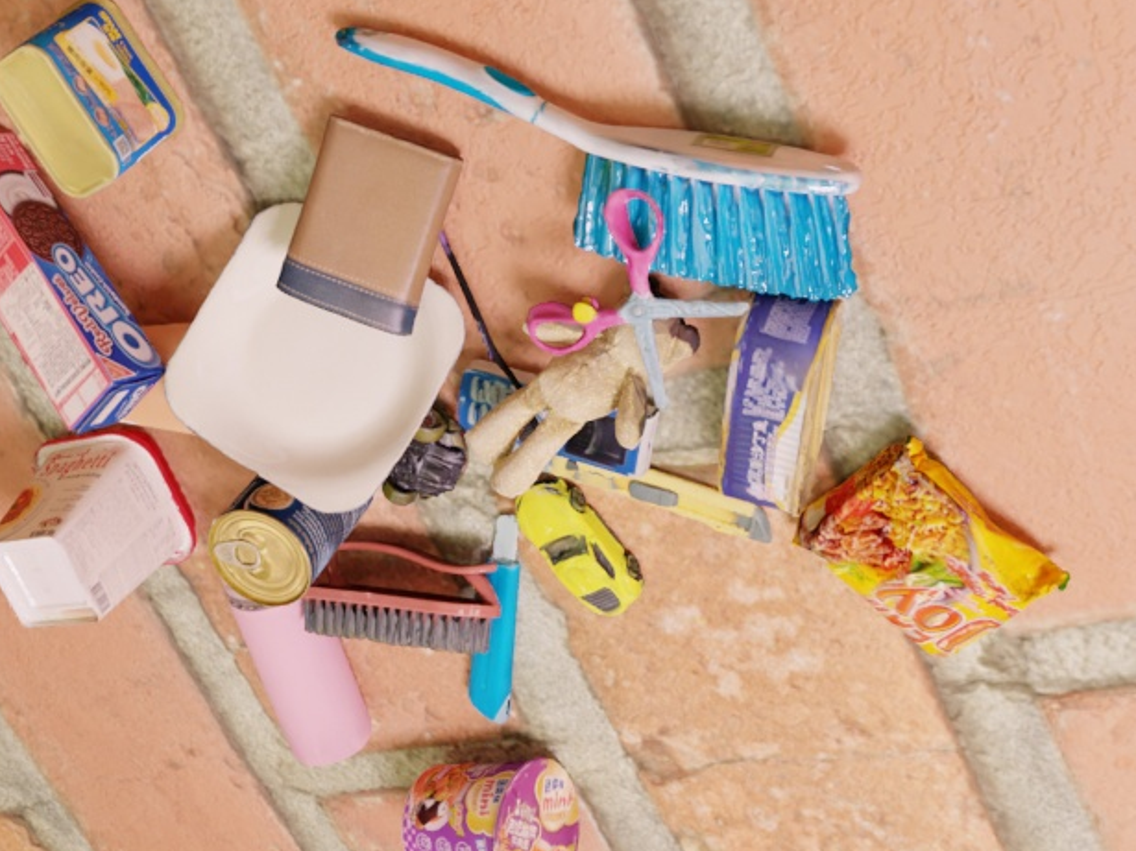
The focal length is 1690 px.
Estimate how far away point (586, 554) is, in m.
1.096
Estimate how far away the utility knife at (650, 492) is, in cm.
107.8
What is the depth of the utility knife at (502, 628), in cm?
118.0
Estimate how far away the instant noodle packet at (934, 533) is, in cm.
100.2
